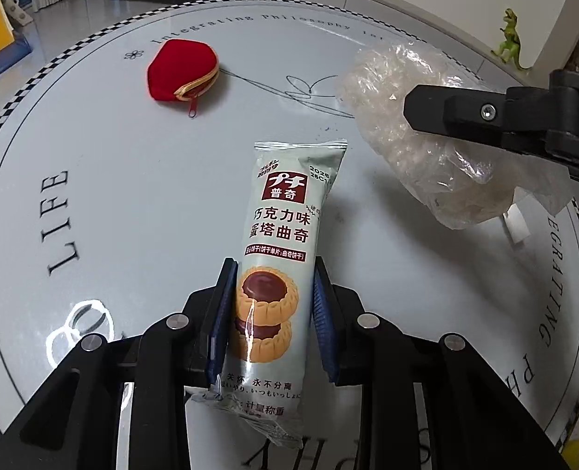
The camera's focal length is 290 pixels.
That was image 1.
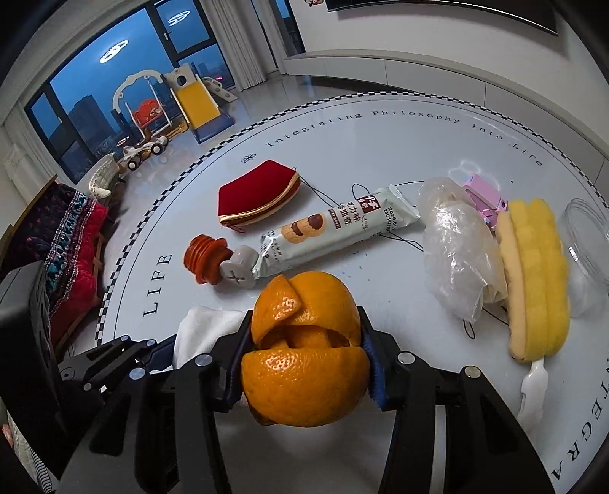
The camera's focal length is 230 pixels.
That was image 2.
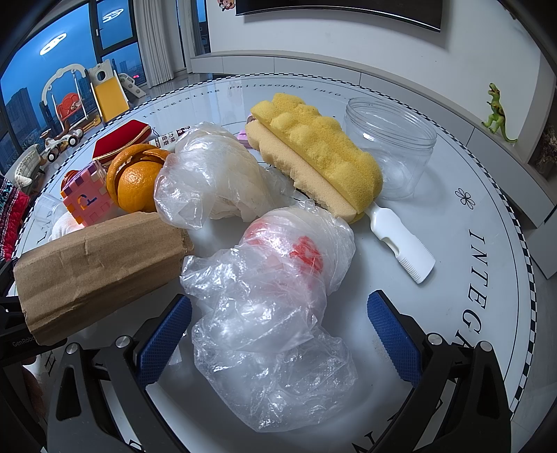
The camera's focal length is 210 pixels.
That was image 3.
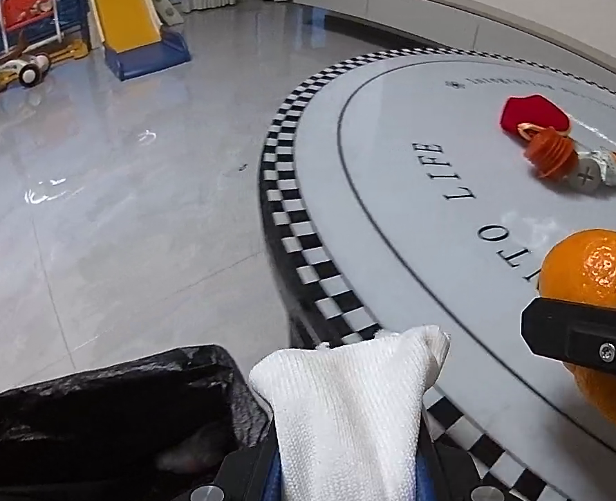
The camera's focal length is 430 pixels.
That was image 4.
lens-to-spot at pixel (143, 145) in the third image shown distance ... 5.1 in.
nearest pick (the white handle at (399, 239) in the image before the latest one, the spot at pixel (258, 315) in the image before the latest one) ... The spot at pixel (258, 315) in the image before the latest one.
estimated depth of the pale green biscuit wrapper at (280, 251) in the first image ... 4.2 in.
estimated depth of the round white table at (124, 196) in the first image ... 6.3 in.
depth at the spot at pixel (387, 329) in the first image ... 3.0 in.
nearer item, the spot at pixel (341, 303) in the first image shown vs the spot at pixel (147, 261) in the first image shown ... The spot at pixel (341, 303) in the first image shown.
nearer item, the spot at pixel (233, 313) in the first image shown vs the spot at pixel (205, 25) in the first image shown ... The spot at pixel (233, 313) in the first image shown.
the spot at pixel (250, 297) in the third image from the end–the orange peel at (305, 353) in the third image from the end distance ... 4.9 in.
